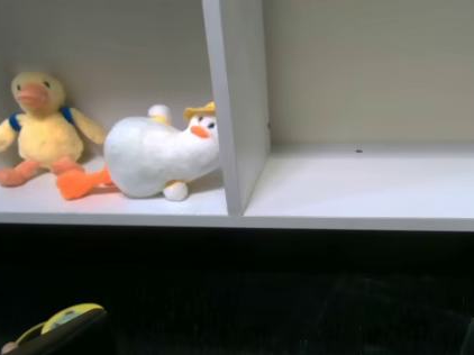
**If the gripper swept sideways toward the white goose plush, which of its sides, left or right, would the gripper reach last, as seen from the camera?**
left

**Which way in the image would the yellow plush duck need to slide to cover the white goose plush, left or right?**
right

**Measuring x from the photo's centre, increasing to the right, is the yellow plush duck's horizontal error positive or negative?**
negative

